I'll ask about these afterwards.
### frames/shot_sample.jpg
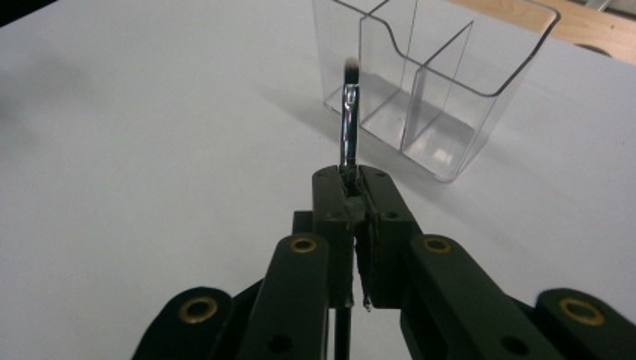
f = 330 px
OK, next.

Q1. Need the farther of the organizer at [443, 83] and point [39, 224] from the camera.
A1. point [39, 224]

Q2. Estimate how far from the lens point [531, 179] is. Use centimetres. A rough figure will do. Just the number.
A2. 23

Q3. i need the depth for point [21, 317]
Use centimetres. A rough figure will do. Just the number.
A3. 21

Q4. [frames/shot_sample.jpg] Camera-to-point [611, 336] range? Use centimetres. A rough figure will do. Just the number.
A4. 5

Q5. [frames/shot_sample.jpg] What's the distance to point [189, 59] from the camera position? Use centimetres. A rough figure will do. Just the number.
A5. 33

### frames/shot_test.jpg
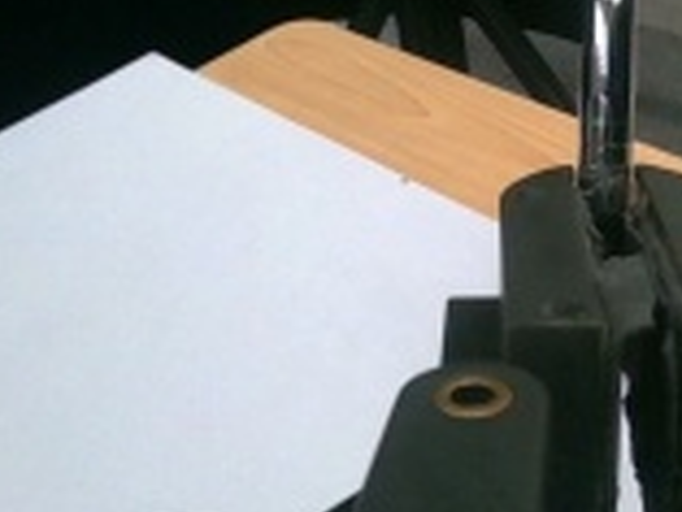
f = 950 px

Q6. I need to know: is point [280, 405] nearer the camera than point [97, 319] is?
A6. Yes.

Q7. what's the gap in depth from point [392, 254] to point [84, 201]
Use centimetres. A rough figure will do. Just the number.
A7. 7

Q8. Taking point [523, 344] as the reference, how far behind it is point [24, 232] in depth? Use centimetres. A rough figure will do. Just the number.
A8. 35

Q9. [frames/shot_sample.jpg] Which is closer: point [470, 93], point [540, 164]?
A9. point [470, 93]

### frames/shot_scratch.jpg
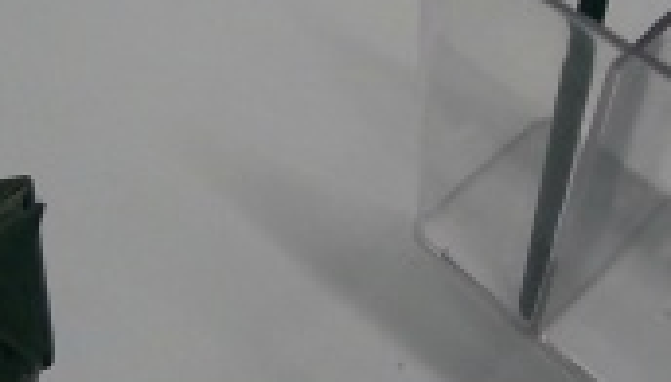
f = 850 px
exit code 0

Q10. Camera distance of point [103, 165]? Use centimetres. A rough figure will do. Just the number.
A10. 24

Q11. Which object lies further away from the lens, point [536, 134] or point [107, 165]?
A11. point [107, 165]

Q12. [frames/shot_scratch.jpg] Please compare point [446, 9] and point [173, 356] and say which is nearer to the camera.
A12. point [446, 9]

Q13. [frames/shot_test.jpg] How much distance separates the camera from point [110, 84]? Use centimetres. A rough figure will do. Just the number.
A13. 51

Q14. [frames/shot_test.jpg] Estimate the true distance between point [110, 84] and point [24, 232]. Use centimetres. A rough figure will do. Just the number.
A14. 12

